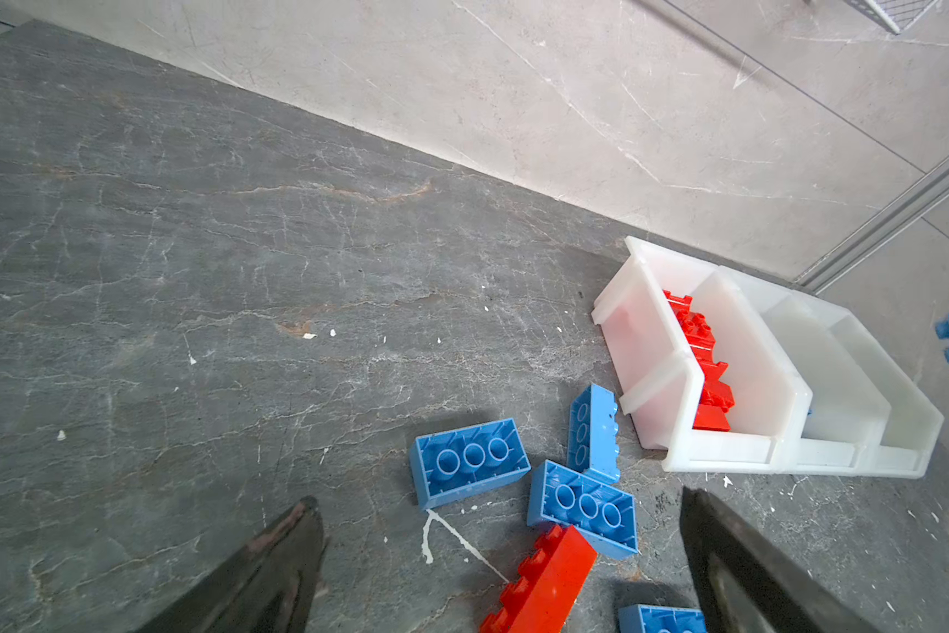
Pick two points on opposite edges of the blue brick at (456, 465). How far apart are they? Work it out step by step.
True size ≈ 6.8 cm
Opposite edges: (413, 474), (524, 451)
Size in the image = √((524 - 413)² + (474 - 451)²) = 113 px
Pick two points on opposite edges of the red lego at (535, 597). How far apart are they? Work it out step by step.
True size ≈ 2.9 cm
Opposite edges: (513, 583), (567, 617)
Size in the image = √((567 - 513)² + (617 - 583)²) = 64 px
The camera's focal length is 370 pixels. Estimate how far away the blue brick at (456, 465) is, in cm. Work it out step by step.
Depth = focal length × true size / size in the image = 370 × 6.8 / 113 = 22.3 cm
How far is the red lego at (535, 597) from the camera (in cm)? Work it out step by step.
Depth = focal length × true size / size in the image = 370 × 2.9 / 64 = 16.8 cm
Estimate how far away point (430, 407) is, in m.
0.244
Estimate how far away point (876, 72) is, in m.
0.484
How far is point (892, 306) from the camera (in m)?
0.657
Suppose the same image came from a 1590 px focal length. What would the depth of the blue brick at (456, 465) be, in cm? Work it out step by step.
Depth = focal length × true size / size in the image = 1590 × 6.8 / 113 = 95.7 cm
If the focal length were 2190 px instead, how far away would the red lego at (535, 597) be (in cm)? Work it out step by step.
Depth = focal length × true size / size in the image = 2190 × 2.9 / 64 = 99.2 cm
